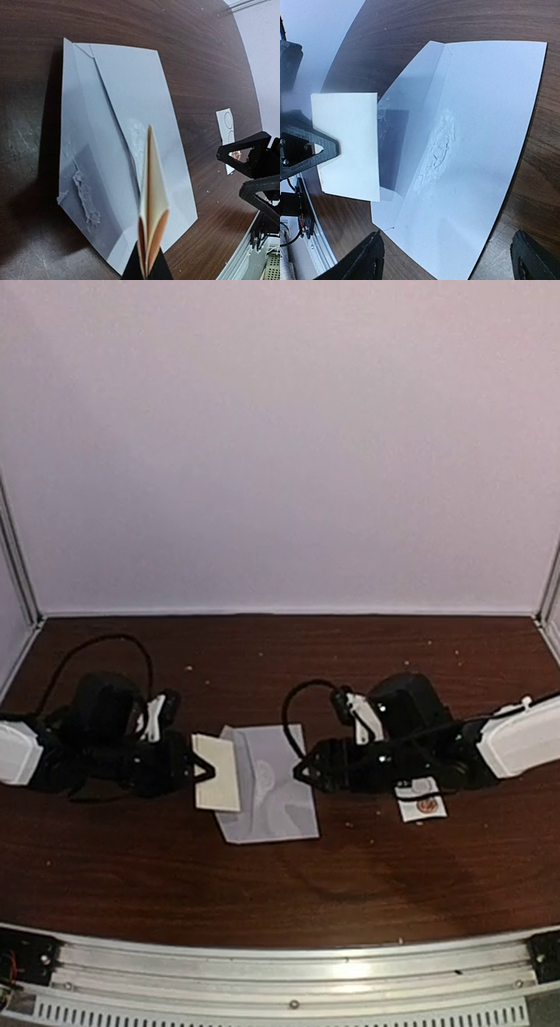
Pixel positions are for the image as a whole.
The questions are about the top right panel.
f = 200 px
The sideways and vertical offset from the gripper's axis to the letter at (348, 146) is 9.0 centimetres left and 1.4 centimetres up.
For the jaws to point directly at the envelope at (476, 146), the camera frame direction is up.
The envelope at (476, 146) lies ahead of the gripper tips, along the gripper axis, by 7.7 centimetres.
